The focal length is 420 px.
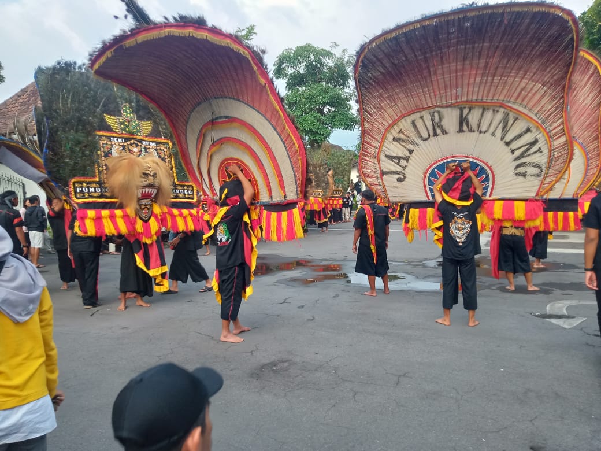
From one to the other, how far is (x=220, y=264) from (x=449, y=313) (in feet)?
8.79

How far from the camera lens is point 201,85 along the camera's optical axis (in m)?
4.19

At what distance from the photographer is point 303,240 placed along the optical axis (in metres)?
14.2

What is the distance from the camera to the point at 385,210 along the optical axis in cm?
628

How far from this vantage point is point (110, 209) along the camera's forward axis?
17.9ft

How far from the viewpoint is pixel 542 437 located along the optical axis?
2.53 meters

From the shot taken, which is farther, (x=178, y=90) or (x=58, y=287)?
(x=58, y=287)

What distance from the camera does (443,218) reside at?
15.3 ft

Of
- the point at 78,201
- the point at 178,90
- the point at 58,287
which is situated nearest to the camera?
the point at 178,90

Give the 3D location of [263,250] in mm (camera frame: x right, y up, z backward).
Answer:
(-1056, -696, -11875)

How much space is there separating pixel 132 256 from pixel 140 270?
23 centimetres

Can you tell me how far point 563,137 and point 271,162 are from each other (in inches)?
120

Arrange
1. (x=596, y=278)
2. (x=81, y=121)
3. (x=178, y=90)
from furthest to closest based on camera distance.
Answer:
(x=81, y=121)
(x=178, y=90)
(x=596, y=278)

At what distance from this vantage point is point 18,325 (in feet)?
5.35

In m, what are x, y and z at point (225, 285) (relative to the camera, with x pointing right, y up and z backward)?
(-0.77, -0.61, -4.30)

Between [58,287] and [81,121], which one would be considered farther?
[81,121]

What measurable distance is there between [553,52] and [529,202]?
206 centimetres

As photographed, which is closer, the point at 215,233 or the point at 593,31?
the point at 215,233

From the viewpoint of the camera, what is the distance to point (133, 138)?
225 inches

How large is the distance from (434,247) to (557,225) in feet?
17.4

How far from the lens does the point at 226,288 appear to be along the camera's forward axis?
430cm

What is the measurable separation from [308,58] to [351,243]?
1769cm

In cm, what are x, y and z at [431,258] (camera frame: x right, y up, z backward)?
(303, -77, -966)
